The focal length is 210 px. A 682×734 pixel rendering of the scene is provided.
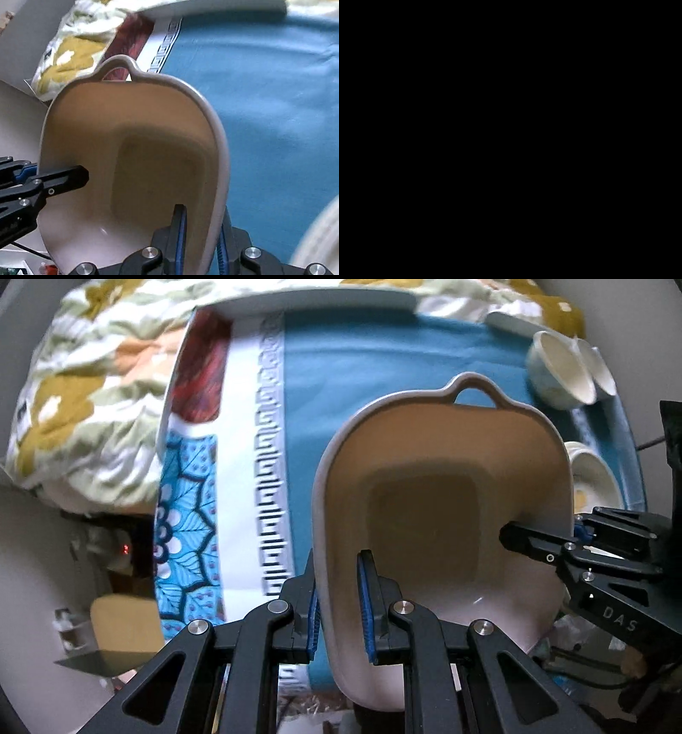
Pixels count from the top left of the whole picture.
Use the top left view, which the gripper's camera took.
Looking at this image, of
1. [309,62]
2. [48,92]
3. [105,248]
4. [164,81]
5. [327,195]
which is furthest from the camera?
[48,92]

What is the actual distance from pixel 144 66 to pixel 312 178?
0.863ft

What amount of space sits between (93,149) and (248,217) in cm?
14.3

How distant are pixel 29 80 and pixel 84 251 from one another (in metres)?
0.971

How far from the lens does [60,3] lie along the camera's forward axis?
0.888 m

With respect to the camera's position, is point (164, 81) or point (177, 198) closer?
point (164, 81)

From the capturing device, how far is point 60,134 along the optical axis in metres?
0.147

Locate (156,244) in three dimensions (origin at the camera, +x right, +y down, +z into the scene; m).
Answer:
(-0.006, 0.044, 0.080)

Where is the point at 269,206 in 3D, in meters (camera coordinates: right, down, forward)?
(0.083, 0.057, 0.155)

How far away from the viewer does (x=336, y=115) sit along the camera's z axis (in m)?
0.147

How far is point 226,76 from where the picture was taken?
0.224m

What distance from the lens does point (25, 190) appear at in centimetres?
11.1

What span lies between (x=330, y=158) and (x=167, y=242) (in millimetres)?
151

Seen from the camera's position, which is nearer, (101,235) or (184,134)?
(184,134)

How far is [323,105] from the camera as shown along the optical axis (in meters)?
0.158

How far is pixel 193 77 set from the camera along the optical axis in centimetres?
24.7

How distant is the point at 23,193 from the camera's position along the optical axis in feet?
0.360

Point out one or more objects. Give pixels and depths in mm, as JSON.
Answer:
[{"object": "long pale dish", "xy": [219, 7], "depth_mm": 269}]
